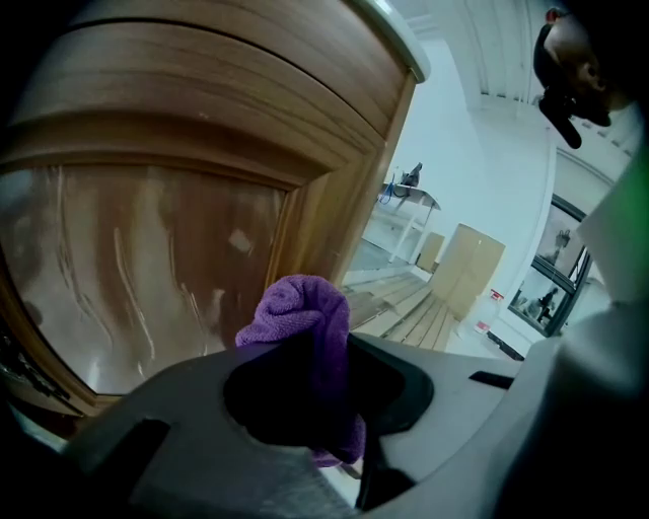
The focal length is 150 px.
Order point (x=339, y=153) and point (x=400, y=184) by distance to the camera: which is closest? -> point (x=339, y=153)
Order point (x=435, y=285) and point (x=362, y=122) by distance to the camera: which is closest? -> point (x=362, y=122)
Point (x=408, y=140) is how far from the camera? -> 6.0 ft
